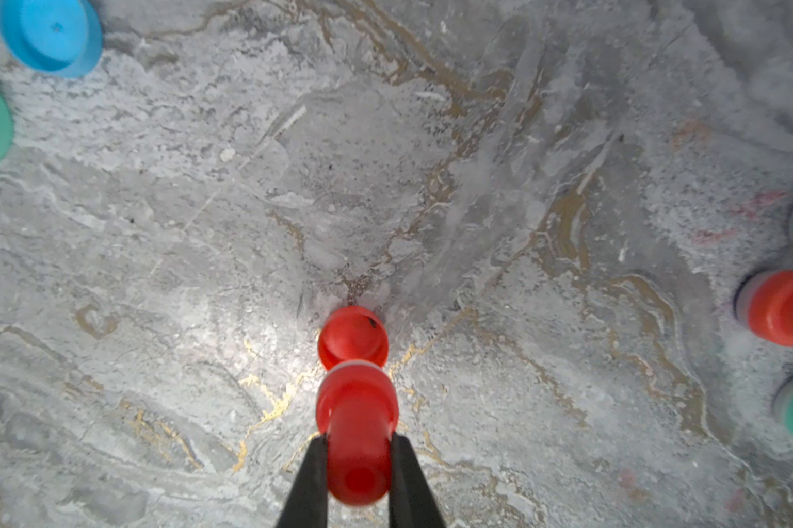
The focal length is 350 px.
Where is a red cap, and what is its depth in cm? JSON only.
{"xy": [353, 335], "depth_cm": 12.6}
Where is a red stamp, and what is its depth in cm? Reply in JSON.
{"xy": [357, 402], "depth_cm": 9.3}
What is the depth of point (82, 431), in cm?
13.9
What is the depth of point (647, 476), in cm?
15.5
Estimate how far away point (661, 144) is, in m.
0.125
